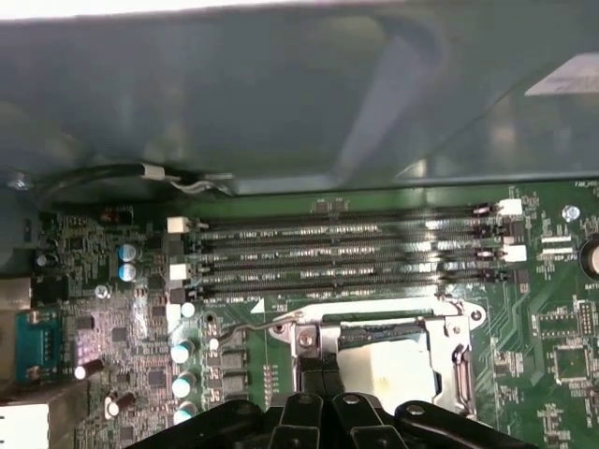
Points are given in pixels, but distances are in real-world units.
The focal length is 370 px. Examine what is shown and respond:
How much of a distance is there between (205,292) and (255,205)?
0.153 feet

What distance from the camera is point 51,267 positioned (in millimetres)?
172

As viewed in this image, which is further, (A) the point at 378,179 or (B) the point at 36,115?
(A) the point at 378,179

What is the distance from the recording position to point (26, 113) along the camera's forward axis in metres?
0.083

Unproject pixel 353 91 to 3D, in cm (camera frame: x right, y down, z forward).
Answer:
(1.2, -2.9, 7.9)

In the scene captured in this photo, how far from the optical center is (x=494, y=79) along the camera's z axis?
7.4 centimetres

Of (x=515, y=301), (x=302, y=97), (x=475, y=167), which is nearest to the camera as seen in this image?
(x=302, y=97)

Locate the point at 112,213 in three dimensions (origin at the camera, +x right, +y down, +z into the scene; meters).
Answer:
(-0.085, -0.007, 0.170)

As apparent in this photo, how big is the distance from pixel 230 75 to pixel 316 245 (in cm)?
11.4

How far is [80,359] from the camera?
0.172m

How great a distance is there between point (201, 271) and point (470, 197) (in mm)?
131

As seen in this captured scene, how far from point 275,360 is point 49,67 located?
0.145 m

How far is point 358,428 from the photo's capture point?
0.093 m

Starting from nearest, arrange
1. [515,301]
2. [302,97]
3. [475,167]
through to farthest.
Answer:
[302,97] → [475,167] → [515,301]

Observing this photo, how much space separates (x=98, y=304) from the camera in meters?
0.174

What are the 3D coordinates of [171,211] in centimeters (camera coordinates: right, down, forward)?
(-6.0, -0.8, 17.7)

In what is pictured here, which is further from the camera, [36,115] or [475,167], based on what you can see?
[475,167]

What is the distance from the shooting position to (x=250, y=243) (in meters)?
0.176

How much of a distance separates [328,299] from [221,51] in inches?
5.19

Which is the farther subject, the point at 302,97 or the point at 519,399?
the point at 519,399

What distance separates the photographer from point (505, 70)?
7.0 cm

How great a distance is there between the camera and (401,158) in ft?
0.436

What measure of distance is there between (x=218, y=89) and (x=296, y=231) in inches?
4.15
